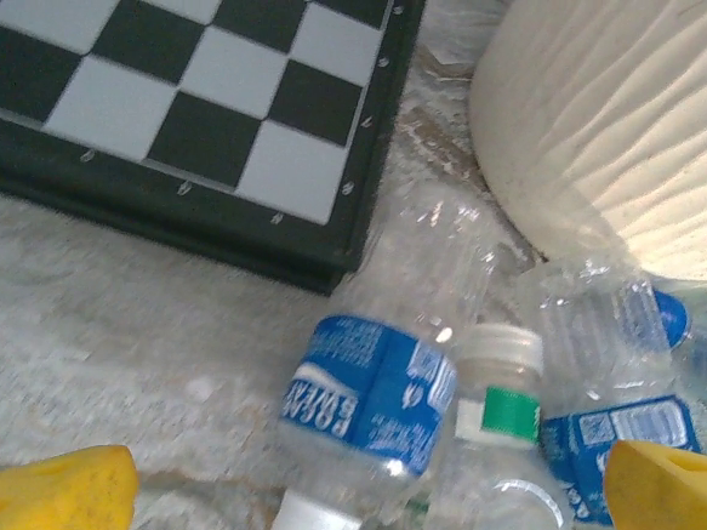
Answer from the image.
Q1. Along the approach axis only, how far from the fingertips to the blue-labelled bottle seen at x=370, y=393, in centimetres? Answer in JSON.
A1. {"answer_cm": 6.8}

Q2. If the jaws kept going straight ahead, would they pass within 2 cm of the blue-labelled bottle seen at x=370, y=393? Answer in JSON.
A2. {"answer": false}

